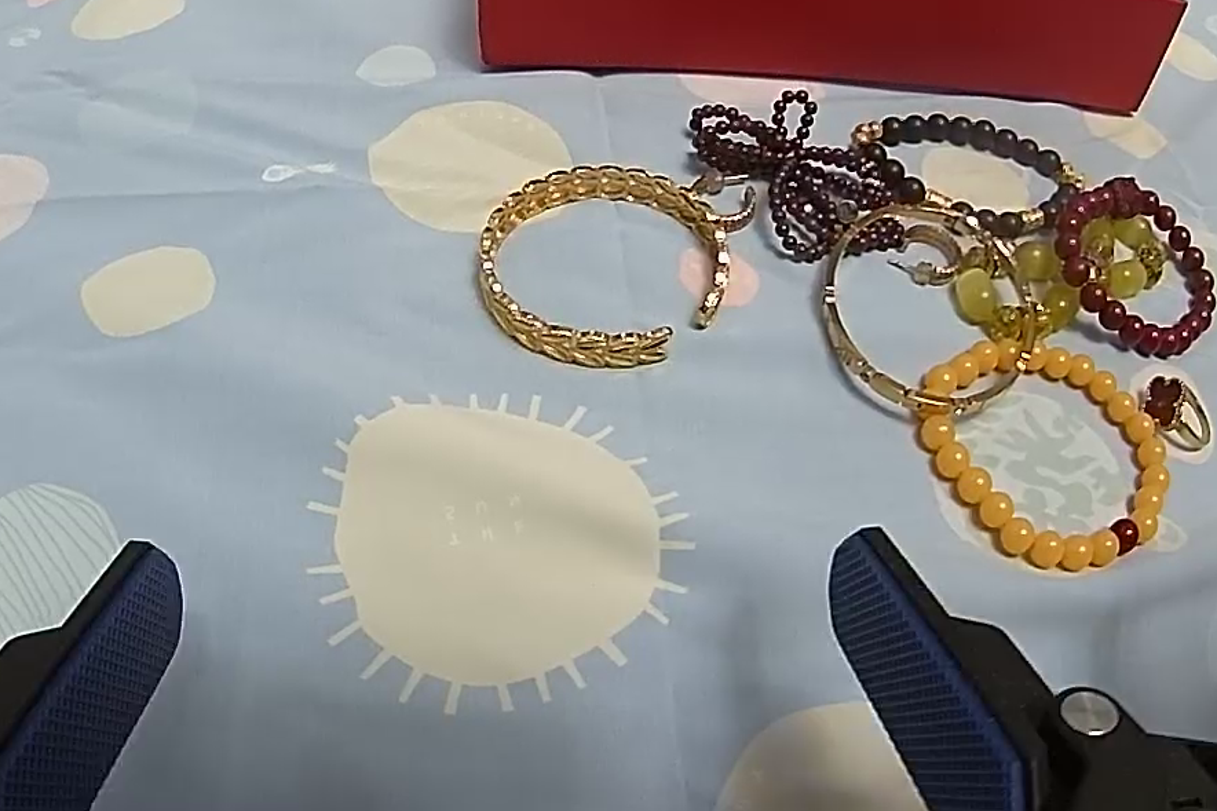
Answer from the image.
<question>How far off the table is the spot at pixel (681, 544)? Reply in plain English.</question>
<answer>The spot at pixel (681, 544) is 0.0 cm above the table.</answer>
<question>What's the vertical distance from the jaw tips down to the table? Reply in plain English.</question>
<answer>To bring its tips level with the table, the hand must descend 2.4 cm.</answer>
